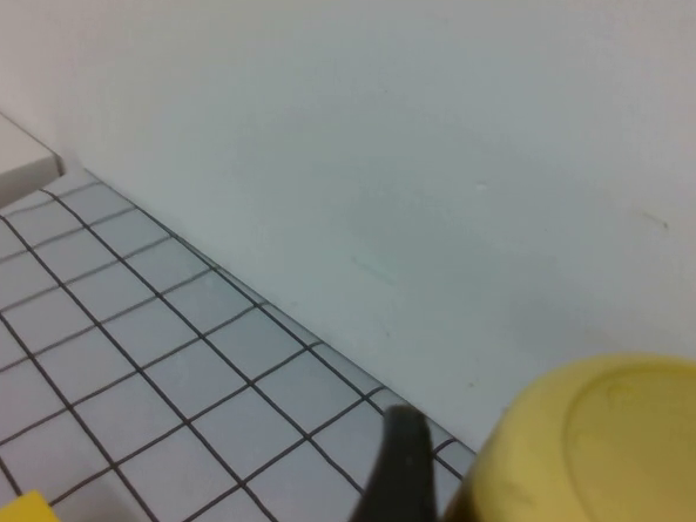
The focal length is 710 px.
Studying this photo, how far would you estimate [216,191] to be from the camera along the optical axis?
418 mm

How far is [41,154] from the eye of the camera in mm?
581

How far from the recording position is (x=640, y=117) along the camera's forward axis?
21.2 centimetres

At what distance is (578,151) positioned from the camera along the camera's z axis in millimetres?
232

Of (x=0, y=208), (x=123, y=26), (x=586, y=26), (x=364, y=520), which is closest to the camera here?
(x=364, y=520)

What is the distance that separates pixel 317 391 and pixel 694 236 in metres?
0.217

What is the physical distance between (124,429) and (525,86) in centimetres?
24.7

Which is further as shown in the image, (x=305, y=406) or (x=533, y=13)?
(x=305, y=406)

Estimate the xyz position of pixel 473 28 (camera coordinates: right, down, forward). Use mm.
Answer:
(42, -78, 240)

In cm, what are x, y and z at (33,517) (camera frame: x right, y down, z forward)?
(-13.0, 10.6, 29.2)

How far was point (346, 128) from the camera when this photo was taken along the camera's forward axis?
0.308m

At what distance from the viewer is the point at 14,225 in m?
0.489

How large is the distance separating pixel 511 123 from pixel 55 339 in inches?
11.14

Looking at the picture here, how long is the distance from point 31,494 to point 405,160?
21.3 centimetres

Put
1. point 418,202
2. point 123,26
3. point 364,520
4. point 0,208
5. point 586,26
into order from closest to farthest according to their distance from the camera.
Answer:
point 364,520
point 586,26
point 418,202
point 123,26
point 0,208

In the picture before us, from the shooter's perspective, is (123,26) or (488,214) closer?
(488,214)

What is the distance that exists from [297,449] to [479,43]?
0.686ft

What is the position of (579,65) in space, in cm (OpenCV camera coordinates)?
(7.0, -6.0, 21.9)

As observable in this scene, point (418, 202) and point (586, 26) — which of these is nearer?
point (586, 26)

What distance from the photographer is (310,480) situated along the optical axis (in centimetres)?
33.4

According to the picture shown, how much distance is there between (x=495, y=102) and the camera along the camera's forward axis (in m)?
0.246

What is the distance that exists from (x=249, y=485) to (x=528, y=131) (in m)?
0.203

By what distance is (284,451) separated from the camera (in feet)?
1.138
